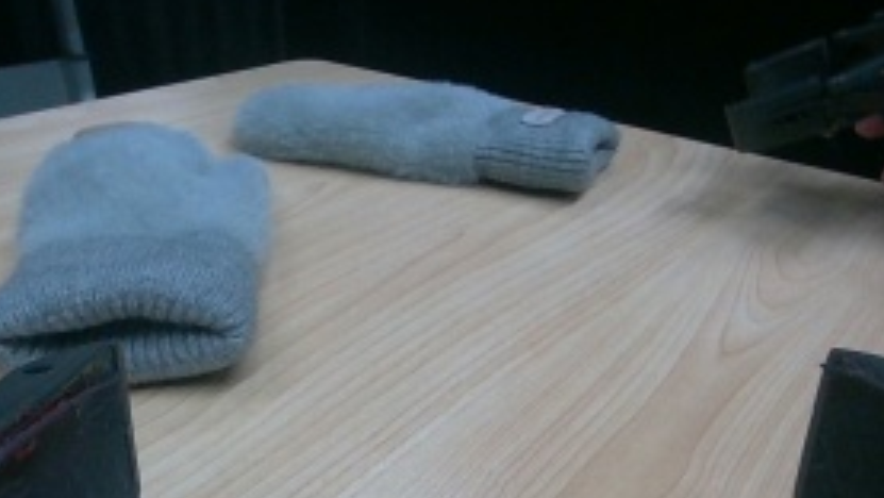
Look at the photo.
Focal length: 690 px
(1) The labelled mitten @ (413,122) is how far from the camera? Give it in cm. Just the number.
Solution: 37.8
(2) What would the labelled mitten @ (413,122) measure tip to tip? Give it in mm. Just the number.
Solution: 214
